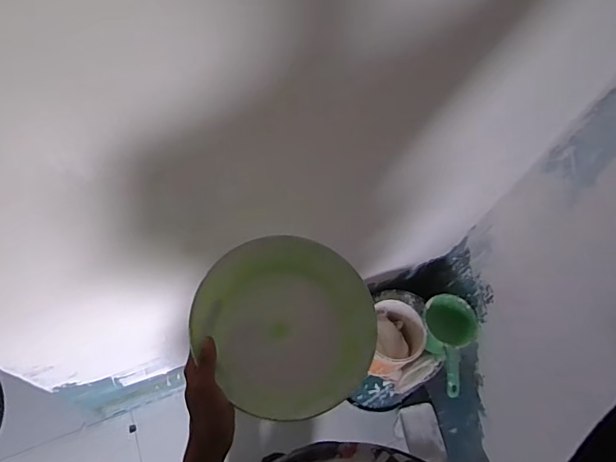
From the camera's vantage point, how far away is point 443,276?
1.343 m

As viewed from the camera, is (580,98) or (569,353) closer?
(580,98)

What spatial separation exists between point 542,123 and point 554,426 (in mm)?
695

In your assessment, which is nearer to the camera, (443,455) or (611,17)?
(611,17)

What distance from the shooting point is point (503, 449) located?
117.1cm

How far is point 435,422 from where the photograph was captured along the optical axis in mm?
1484

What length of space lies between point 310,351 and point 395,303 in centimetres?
65.4

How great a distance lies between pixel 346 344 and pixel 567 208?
57.4 centimetres

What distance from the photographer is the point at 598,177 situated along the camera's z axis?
0.789 m

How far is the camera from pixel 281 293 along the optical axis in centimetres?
55.3

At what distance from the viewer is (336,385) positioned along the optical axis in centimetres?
51.0

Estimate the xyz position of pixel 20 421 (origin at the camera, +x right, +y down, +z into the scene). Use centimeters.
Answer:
(-91.6, 60.8, 140.9)

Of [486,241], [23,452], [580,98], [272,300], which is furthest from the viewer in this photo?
[23,452]

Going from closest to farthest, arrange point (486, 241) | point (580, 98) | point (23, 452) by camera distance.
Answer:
1. point (580, 98)
2. point (486, 241)
3. point (23, 452)

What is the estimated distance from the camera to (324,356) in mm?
534

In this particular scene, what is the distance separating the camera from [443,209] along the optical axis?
111.5 centimetres

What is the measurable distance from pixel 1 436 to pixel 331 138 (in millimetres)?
1431

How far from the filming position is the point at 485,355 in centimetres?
119.1

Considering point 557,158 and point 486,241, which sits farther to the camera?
point 486,241

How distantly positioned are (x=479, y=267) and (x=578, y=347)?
0.303 meters

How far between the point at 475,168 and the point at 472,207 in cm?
12.0

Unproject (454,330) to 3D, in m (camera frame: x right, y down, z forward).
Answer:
(0.399, 0.271, 1.202)

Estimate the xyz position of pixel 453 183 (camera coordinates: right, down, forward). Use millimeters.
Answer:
(345, -112, 1045)
